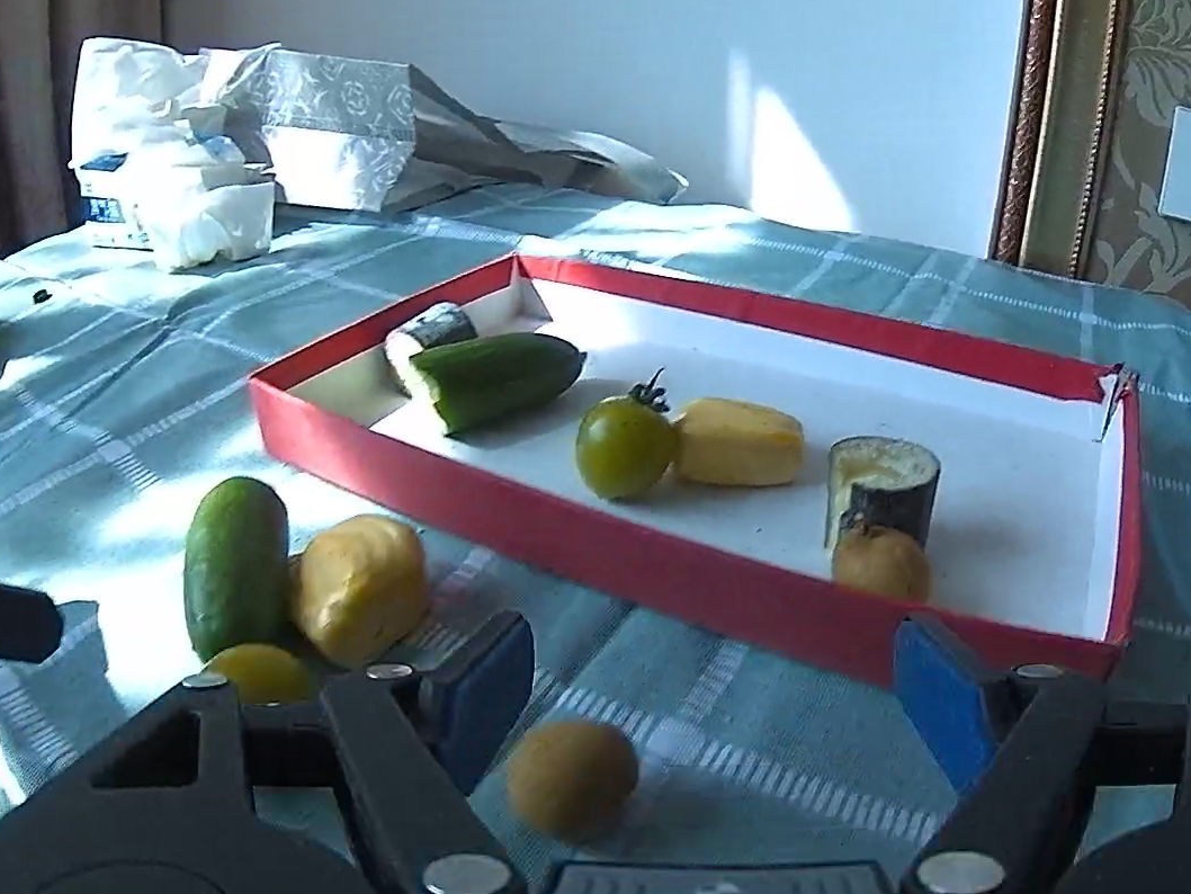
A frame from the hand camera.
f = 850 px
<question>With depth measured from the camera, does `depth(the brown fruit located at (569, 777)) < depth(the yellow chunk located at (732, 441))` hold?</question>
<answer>yes</answer>
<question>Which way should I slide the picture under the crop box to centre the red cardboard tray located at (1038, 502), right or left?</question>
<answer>left</answer>
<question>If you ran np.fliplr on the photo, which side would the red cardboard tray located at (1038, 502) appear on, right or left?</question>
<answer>left</answer>
